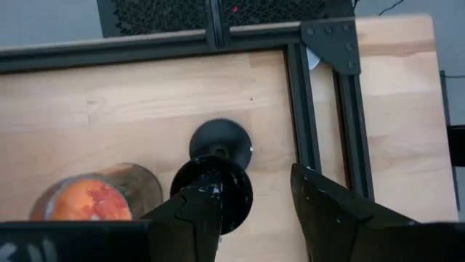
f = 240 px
end effector tip to the matte-black disc-based candle stick holder at (220, 142) distance	0.149 m
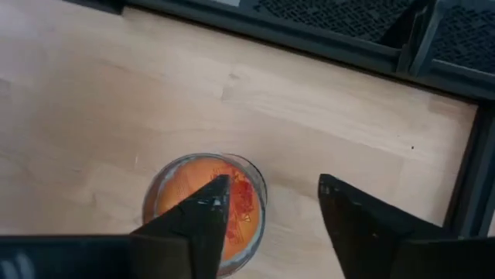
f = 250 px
end effector tip to the round tin at (179, 186) distance	0.085 m
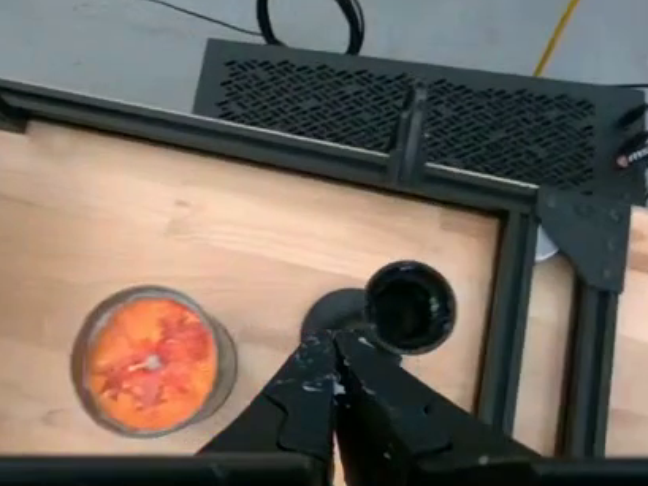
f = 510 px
end effector tip to the black frame rail at (509, 369) distance	0.257 m
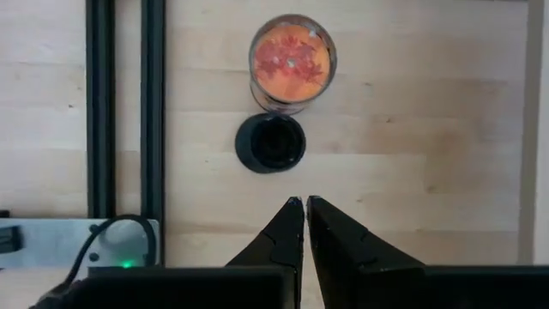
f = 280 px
end effector tip to the orange-topped tin at (292, 59) distance	0.181 m
